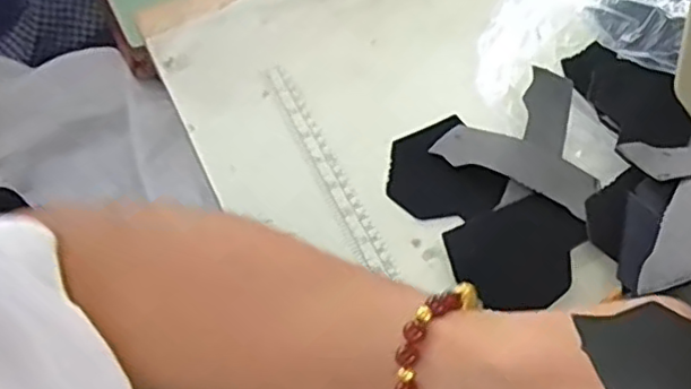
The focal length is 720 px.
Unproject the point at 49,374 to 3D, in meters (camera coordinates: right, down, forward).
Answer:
(-0.103, 0.066, 0.302)

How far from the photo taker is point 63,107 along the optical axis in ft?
2.536

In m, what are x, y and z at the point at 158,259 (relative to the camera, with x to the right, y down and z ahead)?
(-0.076, 0.027, 0.340)

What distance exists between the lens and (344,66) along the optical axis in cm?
58.2

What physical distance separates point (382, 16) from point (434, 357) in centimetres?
42.0

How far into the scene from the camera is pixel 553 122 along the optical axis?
50.4cm

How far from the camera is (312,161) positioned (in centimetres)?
53.5

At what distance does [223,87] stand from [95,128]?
0.243 metres

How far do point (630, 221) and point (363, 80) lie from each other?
0.778 feet

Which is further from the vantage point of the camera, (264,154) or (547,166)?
(264,154)

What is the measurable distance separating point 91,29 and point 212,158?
49.0cm

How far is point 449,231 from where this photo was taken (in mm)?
484

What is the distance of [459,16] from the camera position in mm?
585

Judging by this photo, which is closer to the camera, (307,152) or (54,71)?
(307,152)

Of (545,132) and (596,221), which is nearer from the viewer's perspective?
(596,221)

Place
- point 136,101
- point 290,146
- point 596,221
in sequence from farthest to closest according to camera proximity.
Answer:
point 136,101 → point 290,146 → point 596,221

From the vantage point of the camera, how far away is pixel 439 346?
0.804 ft

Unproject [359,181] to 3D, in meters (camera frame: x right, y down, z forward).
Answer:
(0.013, -0.010, 0.522)

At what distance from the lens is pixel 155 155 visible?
70.1 centimetres

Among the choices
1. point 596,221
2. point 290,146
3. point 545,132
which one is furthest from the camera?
point 290,146

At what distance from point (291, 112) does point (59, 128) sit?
0.319m

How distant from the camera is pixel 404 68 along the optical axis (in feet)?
1.882

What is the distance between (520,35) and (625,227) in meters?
0.185
